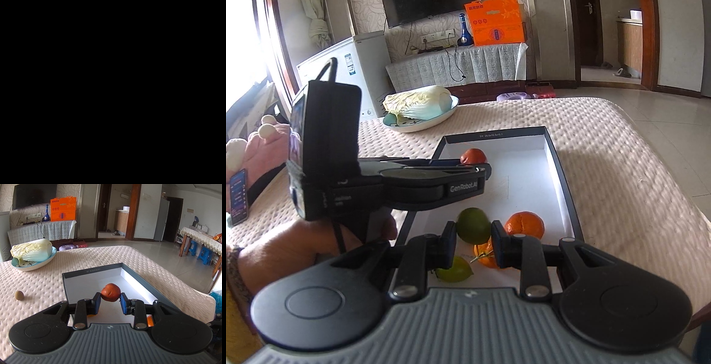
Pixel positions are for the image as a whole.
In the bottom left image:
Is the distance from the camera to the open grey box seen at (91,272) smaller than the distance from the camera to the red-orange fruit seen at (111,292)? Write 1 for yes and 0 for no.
0
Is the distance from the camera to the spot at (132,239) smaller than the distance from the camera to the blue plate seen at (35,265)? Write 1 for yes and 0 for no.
0
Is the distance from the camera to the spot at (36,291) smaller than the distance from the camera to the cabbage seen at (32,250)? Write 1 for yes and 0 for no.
1
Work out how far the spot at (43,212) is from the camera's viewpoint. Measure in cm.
138.6cm
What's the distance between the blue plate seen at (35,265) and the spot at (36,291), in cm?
9.8cm
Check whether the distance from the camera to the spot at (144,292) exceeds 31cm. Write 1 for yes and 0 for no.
0
